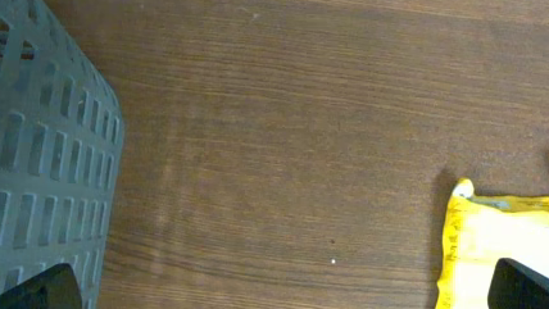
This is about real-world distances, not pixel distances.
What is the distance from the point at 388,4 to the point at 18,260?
367 mm

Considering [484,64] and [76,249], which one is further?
[484,64]

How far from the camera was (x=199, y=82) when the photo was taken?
39.5cm

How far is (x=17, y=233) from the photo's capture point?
0.722 ft

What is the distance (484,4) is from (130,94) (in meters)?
0.356

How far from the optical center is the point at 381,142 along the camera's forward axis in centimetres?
38.0

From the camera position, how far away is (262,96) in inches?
15.39

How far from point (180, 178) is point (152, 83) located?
0.096 m

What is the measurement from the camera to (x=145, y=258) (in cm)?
37.0

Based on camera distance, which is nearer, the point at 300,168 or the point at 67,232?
the point at 67,232

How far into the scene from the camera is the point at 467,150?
0.376 metres

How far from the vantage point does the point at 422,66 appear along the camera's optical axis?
39.1cm

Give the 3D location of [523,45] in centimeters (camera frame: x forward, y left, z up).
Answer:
(39.0, -24.3, 10.6)

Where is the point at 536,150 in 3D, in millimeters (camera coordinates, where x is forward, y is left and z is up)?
(374, -242, 4)

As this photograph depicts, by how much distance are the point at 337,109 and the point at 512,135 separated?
0.164 meters

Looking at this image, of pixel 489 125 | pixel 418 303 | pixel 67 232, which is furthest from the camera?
pixel 489 125

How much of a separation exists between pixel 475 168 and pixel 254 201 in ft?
0.665

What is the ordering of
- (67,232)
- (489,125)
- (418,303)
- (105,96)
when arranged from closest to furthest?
1. (67,232)
2. (105,96)
3. (418,303)
4. (489,125)

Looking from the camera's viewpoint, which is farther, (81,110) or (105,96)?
(105,96)

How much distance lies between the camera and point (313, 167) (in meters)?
0.378

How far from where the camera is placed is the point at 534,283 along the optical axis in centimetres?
8.1

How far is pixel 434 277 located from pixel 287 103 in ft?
0.660

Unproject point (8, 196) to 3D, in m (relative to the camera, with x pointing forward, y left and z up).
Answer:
(0.208, 0.130, -0.020)
